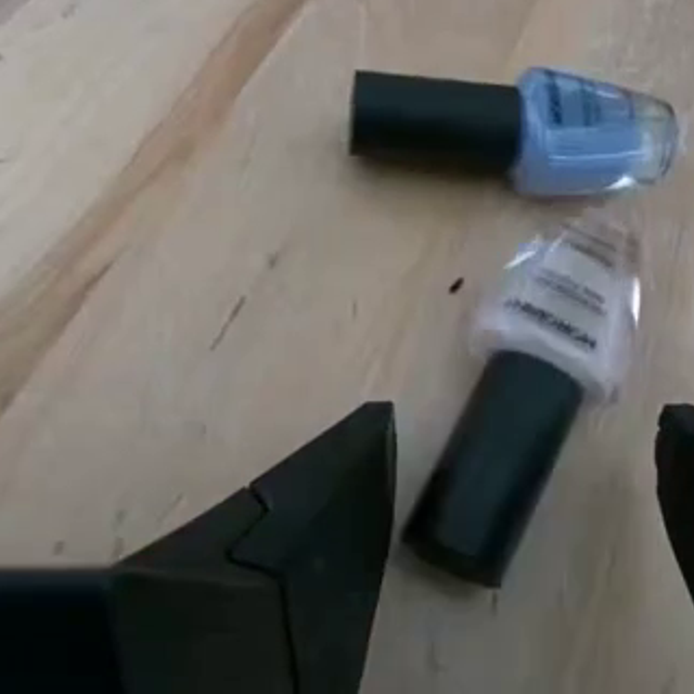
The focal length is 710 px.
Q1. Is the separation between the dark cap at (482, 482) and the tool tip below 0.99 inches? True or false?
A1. true

